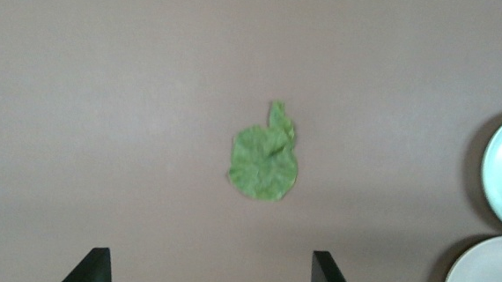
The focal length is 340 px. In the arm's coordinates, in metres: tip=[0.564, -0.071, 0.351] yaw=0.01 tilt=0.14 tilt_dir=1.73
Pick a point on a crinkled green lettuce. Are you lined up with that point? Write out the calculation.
Crinkled green lettuce: at (263, 166)
Spot straight below the gripper: (232, 192)
Gap right in the image ≈ 0.047 m
Gap up in the image ≈ 0.039 m
Image right, in the arm's axes = (cos(yaw), sin(yaw)) = (cos(0.01), sin(0.01)) = (1.000, 0.010)
Image up, in the arm's axes = (-sin(yaw), cos(yaw)) = (-0.010, 1.000)
Move = gap right × image right + gap up × image up = 0.047 × (1.000, 0.010) + 0.039 × (-0.010, 1.000) = (0.047, 0.039) m
New position = tip + move = (0.564, -0.071) + (0.047, 0.039) = (0.611, -0.032) m
Distance to move = √(0.047² + 0.039²) = 0.061 m
Lined up (within 0.02 m)? 0.061 ≥ 0.02, so no
